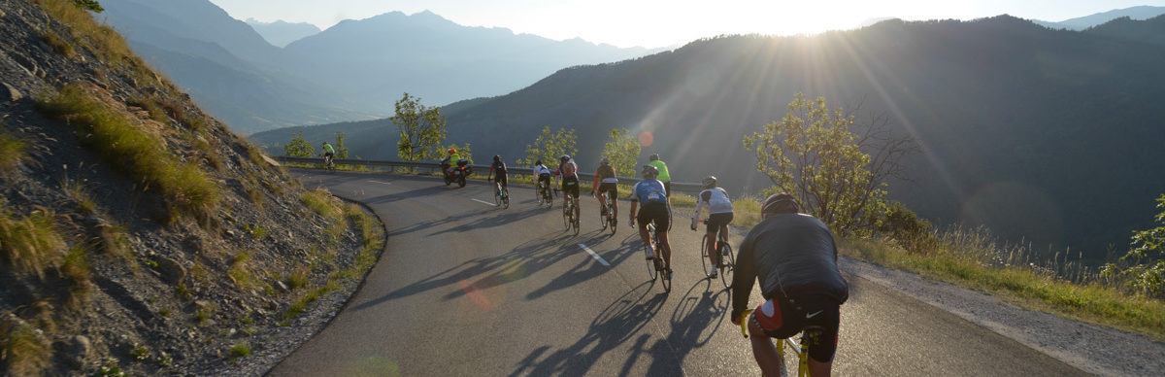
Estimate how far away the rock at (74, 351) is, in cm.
408.6
